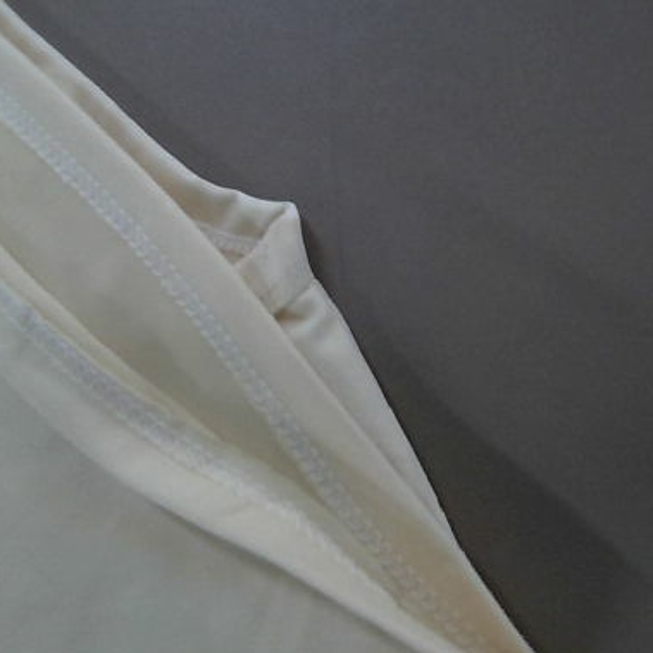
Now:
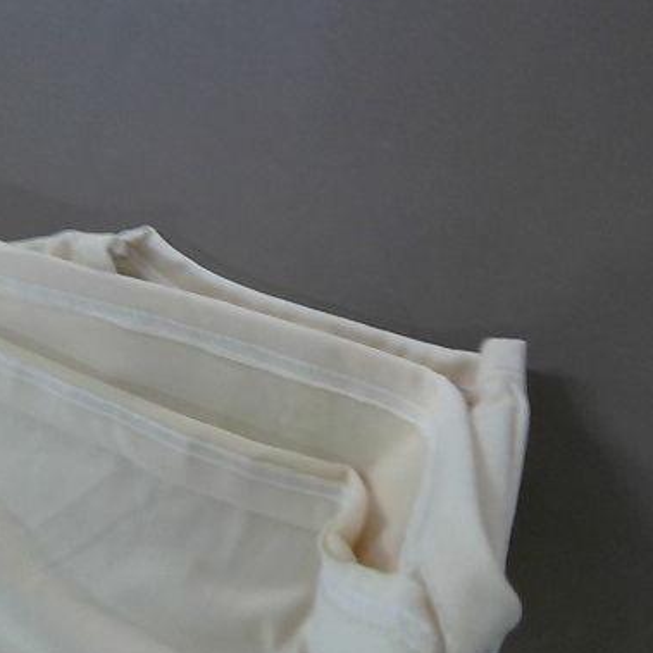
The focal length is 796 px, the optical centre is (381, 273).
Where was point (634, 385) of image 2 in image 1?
[552, 310]
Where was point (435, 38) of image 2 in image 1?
out of view
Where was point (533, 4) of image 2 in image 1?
out of view
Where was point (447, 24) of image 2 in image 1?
out of view
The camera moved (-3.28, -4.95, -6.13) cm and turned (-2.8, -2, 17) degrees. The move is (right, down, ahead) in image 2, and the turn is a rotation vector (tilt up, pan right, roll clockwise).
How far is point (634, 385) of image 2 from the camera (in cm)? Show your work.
Same point in image 1: (552, 310)
Lens distortion: small
With the camera's turn undone = (552, 310) rotated by (2.8, 2, -17) degrees = (579, 216)
Disparity in y = 216 - 385 = -169 px
Pixels from centre = 216 - 273 = -57 px
Depth = (focal length * move down - pixels from centre * move ahead) / disparity = (796 * (-4.95) - (-57) * (-6.13)) / (-169) = (-3940.2 - 349.41) / (-169) = -4289.61 / (-169) = 25.4 cm
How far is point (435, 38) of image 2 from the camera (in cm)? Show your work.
Same point in image 1: out of view, so can't triangulate
Depth ~ 26.8 cm
